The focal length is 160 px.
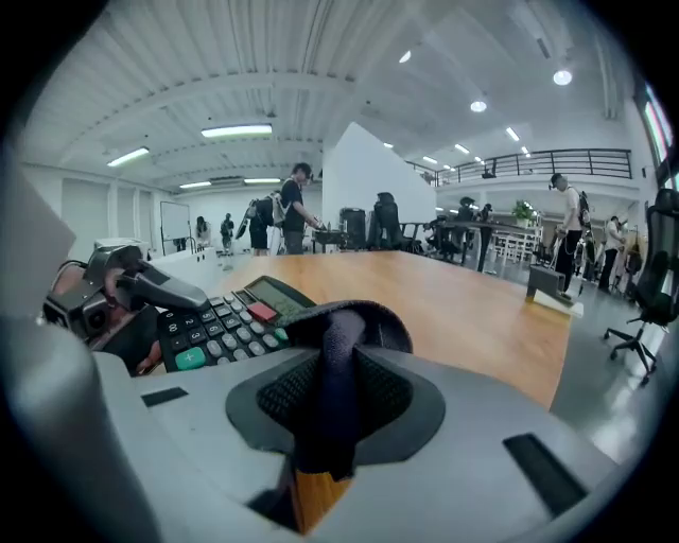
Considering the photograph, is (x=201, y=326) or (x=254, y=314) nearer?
(x=201, y=326)

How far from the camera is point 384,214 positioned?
2.104m

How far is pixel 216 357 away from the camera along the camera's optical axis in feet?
0.318

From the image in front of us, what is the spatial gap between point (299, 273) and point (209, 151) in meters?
4.574

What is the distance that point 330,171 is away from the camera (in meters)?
3.165

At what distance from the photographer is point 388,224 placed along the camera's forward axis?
83.59 inches

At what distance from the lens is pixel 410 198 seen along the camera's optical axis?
4358mm

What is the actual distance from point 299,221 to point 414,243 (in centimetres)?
161.2

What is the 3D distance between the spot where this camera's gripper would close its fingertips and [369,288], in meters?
0.335

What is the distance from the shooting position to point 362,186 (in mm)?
3623

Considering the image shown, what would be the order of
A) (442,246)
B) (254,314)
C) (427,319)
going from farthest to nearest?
(442,246), (427,319), (254,314)

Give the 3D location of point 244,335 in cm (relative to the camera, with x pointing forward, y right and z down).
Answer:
(12.4, -8.3, 6.0)

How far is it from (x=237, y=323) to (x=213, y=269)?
12.451ft

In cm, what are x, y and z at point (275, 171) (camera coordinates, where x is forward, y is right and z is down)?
(433.6, -196.1, -300.4)

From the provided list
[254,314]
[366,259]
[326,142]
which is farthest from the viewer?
[326,142]

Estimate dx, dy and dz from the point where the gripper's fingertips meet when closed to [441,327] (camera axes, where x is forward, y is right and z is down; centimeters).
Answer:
(14.2, 19.1, 5.3)

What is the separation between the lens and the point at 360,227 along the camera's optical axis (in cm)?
351.7

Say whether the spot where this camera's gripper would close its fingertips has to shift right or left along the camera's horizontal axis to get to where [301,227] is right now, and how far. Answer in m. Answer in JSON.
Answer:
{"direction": "left", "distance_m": 0.433}

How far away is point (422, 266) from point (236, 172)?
5685 millimetres

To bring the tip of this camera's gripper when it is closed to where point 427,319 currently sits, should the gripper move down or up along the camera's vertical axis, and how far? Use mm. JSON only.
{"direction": "down", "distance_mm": 45}

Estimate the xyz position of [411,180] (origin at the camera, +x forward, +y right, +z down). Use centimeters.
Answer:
(430.1, 220.7, -267.1)

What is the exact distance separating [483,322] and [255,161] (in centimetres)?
542.1

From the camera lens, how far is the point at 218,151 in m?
2.772

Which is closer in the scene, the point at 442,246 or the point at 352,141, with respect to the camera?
the point at 442,246

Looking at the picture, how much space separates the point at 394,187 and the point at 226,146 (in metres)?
4.373

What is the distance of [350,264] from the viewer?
69.9 centimetres

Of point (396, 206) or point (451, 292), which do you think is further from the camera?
point (396, 206)
